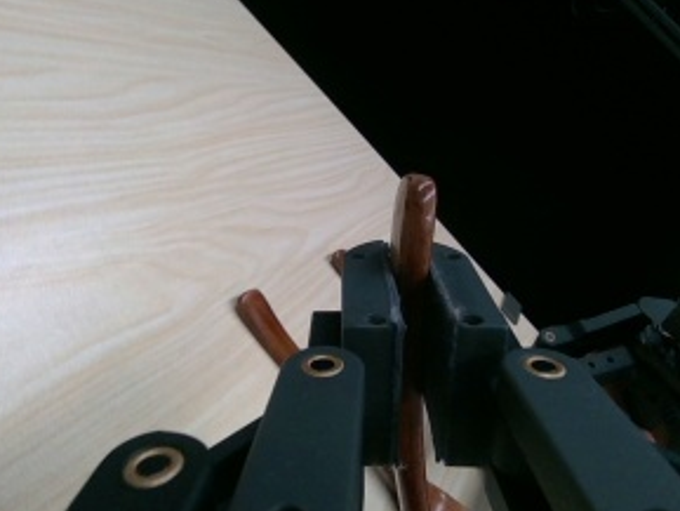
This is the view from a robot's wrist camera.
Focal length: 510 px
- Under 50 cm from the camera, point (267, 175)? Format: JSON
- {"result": true}
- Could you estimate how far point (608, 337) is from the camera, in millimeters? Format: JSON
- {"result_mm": 254}
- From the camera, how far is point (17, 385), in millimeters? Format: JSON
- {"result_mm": 160}
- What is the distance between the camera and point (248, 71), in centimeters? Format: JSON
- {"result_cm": 43.7}
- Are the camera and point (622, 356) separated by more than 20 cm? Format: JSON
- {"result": true}
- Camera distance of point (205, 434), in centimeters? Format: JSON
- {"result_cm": 19.1}
